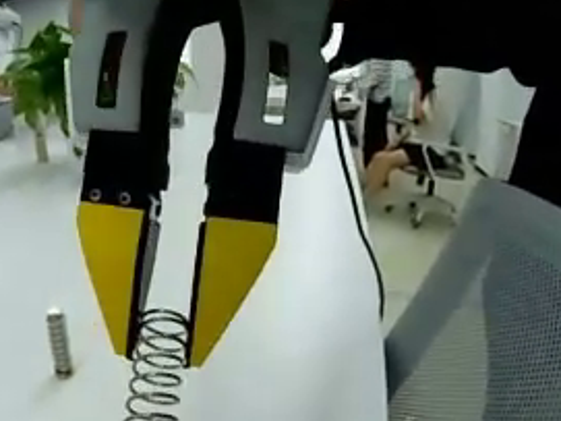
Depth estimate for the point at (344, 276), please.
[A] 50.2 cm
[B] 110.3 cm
A
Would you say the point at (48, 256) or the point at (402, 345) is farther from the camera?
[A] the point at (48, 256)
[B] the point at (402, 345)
A
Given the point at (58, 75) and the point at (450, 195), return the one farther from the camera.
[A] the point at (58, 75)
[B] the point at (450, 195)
B
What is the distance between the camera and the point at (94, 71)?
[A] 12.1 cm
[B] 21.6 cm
A
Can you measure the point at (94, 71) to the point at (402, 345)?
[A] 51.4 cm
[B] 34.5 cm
B
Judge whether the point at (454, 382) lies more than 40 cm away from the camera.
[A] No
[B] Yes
A
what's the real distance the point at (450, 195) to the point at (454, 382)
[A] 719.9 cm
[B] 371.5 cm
B
